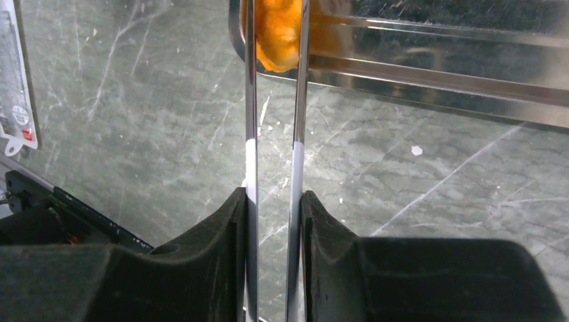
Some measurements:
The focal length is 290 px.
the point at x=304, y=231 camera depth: 9.7 centimeters
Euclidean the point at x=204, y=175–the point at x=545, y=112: 25.7 centimeters
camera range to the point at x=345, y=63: 20.0 centimeters
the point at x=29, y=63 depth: 32.6 centimeters
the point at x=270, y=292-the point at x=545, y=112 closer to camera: the point at x=545, y=112
